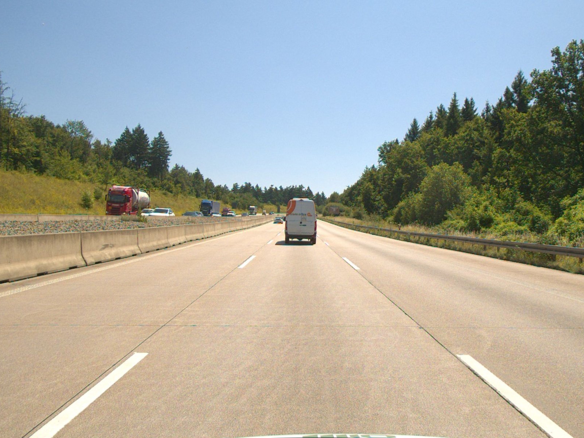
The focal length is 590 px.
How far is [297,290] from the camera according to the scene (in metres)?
12.8

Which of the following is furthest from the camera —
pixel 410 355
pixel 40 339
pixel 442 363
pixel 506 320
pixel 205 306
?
pixel 205 306

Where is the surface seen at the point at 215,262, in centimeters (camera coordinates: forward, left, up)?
(2011, 260, -142)

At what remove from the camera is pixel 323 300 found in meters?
11.2

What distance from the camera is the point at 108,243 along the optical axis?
21.1 meters

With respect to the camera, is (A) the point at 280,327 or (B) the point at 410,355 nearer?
(B) the point at 410,355

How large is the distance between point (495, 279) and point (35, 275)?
11875 millimetres

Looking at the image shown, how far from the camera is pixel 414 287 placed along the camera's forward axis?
13.6 m

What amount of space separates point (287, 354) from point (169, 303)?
14.9 ft

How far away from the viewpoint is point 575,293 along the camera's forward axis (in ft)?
40.9

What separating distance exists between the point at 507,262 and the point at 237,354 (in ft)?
57.3

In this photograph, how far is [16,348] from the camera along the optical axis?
7088mm

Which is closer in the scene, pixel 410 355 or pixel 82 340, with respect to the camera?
pixel 410 355

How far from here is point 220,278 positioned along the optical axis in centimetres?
1508

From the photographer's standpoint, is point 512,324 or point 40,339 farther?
point 512,324

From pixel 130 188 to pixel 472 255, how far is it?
56.5m

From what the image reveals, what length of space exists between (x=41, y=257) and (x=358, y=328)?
422 inches

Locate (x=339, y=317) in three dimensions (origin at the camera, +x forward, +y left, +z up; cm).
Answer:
(920, -75, -147)

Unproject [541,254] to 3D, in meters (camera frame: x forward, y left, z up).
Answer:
(21.97, -9.47, -1.28)

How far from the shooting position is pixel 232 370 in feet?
19.7

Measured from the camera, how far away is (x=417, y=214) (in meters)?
65.9

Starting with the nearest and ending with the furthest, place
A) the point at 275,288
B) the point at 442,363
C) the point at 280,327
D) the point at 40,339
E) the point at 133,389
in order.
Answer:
the point at 133,389 → the point at 442,363 → the point at 40,339 → the point at 280,327 → the point at 275,288

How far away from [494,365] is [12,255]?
12.1 meters
